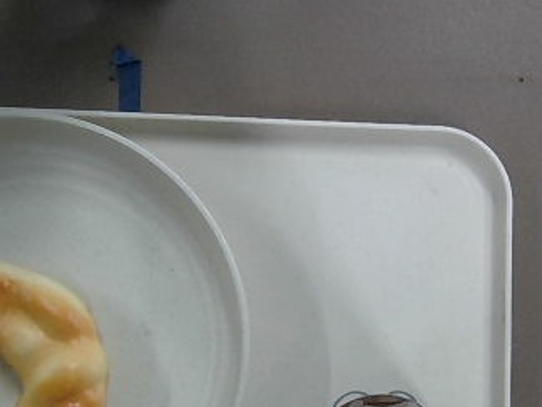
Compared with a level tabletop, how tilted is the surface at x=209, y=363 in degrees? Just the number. 21
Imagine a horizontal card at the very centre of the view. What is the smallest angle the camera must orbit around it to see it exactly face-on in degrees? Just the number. 9
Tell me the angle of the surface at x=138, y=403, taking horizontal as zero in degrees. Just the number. 0
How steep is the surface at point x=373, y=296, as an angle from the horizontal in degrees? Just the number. 0
